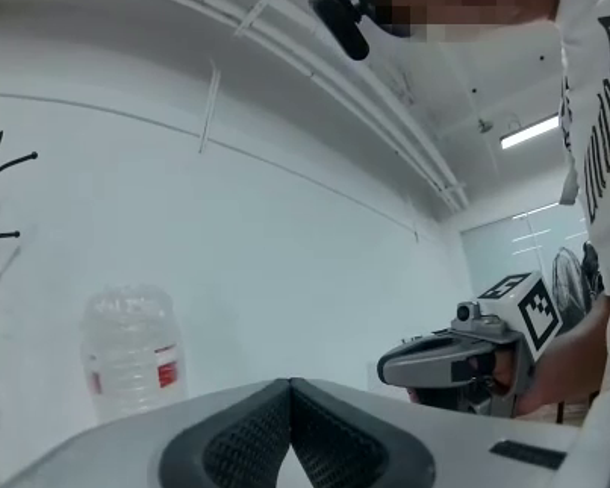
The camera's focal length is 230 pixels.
What's the camera's distance to the white wall at (300, 246)? A rough figure will do. Answer in a sentence.
=> Relative to the camera, the white wall at (300, 246) sits at a depth of 130 centimetres.
At what distance from the camera does the bottle at (129, 355) appear? A rough figure will do. Answer in a sentence.
=> The picture puts the bottle at (129, 355) at a depth of 42 centimetres.
Give me the depth of the surface at (129, 147). A rough figure will do. Answer in a sentence.
=> Seen from the camera, the surface at (129, 147) lies at a depth of 80 centimetres.
I want to know how far the surface at (351, 131) is from the camera. A rough figure will do. Answer in a sentence.
=> Measured from the camera, the surface at (351, 131) is 225 centimetres away.
What depth does the camera see the surface at (170, 111) at? A rough figure will do. Answer in a sentence.
=> Looking through the camera, the surface at (170, 111) is about 99 centimetres away.
Tell me the distance from the camera to the surface at (271, 273). A rough figure will do. Answer in a sentence.
=> The depth of the surface at (271, 273) is 111 centimetres.
From the camera, how far is the surface at (245, 343)? A rough figure will do. Answer in a sentence.
=> Looking through the camera, the surface at (245, 343) is about 91 centimetres away.
